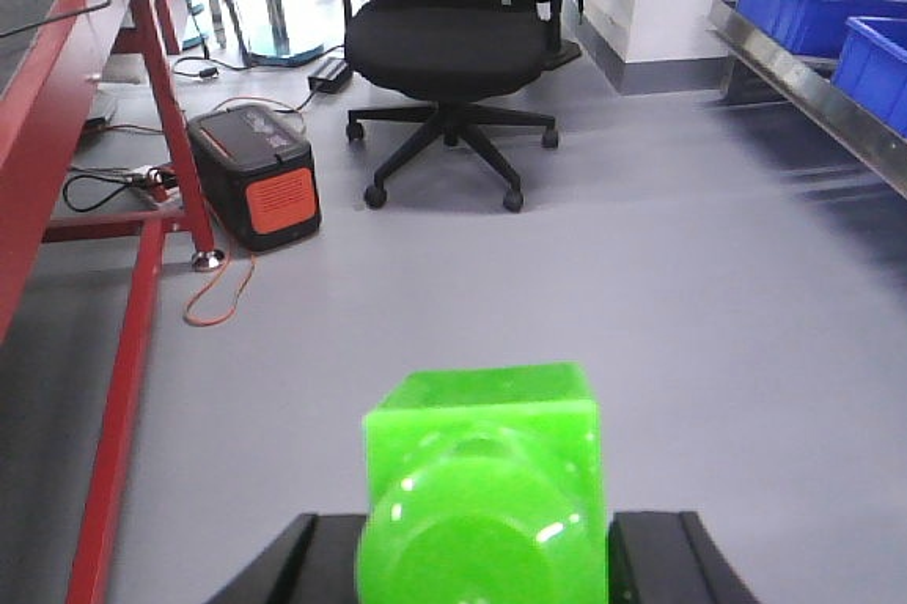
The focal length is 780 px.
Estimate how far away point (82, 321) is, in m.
1.750
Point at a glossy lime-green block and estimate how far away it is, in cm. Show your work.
Location: (483, 562)
Edges: (358, 562), (605, 558)
Size in the image = √((605 - 358)² + (562 - 558)²) = 247 px
Real size ≈ 2.9 cm
Distance from the camera = focal length × real size / size in the image = 780 × 2.9 / 247 = 9.2 cm
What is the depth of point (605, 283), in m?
1.894
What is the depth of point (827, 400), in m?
1.633
